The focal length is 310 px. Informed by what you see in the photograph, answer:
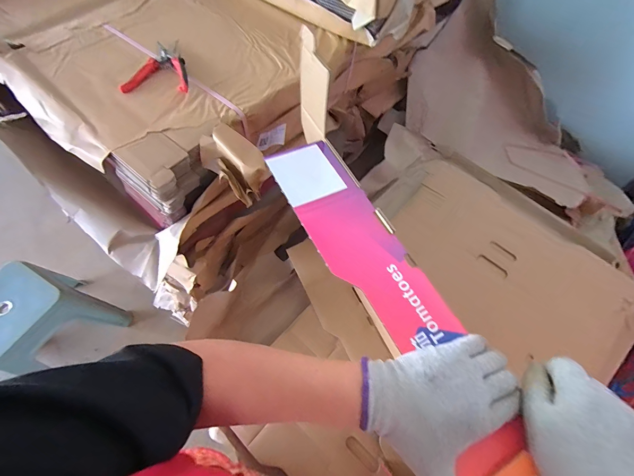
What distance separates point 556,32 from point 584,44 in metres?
0.127

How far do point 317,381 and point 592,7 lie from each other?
1.794 meters

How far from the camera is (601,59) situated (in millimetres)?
1304

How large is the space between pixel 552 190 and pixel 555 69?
0.819 meters

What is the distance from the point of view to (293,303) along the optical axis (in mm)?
693

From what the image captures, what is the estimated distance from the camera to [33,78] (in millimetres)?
623

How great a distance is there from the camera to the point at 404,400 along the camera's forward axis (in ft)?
0.844

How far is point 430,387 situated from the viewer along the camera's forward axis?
10.31 inches

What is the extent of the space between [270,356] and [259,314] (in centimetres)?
39.8

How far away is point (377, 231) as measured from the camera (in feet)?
1.237

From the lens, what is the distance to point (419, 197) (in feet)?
2.536

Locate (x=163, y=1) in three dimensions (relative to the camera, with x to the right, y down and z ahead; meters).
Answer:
(-0.372, -0.574, 0.748)

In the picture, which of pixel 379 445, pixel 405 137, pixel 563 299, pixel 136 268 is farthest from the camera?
pixel 405 137

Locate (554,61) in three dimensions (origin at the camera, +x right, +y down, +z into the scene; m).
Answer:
(1.093, -0.812, 1.419)

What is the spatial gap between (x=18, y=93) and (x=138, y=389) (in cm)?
67.2

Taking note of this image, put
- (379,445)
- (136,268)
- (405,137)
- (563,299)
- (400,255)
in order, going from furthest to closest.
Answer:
1. (405,137)
2. (563,299)
3. (136,268)
4. (379,445)
5. (400,255)

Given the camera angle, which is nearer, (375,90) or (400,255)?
(400,255)

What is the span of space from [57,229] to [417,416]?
6.796 ft

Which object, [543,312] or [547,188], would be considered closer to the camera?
[543,312]

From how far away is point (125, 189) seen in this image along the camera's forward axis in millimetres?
610

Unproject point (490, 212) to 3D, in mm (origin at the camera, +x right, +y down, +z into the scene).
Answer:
(409, -61, 726)

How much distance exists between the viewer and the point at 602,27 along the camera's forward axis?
49.20 inches

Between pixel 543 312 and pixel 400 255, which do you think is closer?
pixel 400 255
